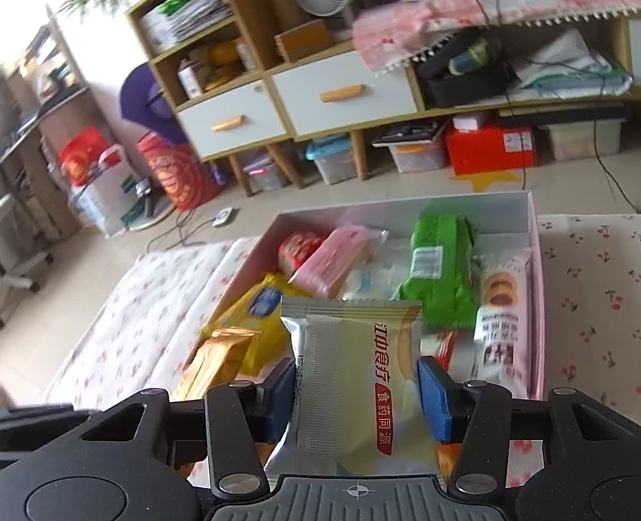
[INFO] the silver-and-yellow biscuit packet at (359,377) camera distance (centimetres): 12.9
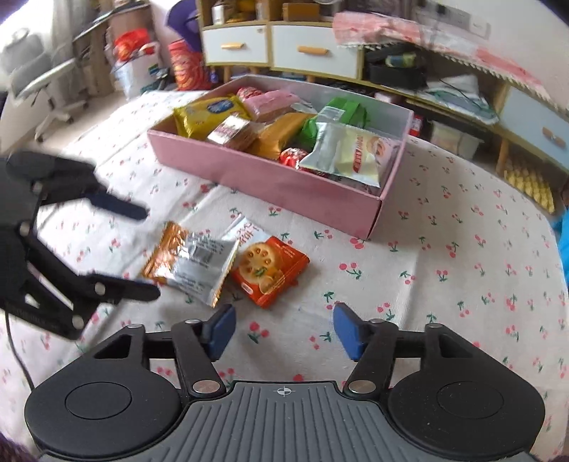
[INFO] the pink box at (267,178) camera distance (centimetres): 21.0
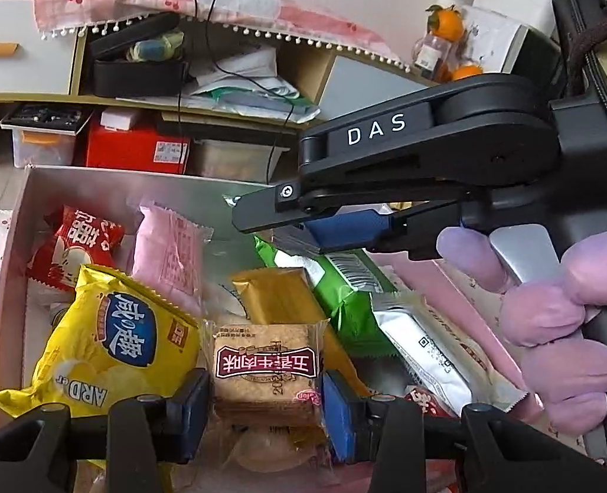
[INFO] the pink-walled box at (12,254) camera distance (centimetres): 15.5
